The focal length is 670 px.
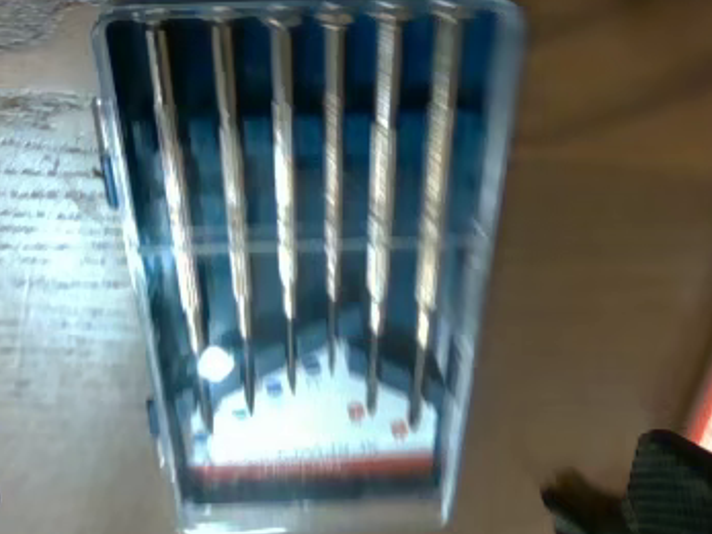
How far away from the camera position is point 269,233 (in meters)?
0.138

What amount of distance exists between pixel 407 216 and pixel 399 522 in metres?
0.103

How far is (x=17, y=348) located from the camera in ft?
0.495

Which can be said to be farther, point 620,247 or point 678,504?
point 620,247

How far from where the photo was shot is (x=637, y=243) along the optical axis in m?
0.152

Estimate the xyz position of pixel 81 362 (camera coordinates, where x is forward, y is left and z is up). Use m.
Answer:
(0.155, 0.066, -0.023)

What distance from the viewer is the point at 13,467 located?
17.2cm

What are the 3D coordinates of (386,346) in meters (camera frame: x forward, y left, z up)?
(0.158, -0.007, -0.018)

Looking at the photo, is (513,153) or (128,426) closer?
(513,153)

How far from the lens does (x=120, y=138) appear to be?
12.2 cm

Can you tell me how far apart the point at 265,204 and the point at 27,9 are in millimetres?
56

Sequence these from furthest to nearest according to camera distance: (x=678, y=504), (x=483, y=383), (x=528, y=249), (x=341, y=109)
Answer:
(x=483, y=383), (x=528, y=249), (x=341, y=109), (x=678, y=504)

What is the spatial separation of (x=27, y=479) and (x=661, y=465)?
0.513 ft

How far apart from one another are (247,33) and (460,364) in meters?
0.093

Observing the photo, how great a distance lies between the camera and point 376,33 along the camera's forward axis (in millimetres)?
119

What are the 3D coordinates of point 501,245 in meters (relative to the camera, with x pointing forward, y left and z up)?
(0.149, -0.032, 0.005)

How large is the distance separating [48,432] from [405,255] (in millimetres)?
102

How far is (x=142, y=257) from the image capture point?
0.137 metres

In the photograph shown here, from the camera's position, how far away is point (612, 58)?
5.06 inches

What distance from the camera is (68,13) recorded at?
4.44 inches

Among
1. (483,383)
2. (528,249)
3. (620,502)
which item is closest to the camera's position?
(528,249)

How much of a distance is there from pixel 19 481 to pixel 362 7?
0.495 feet
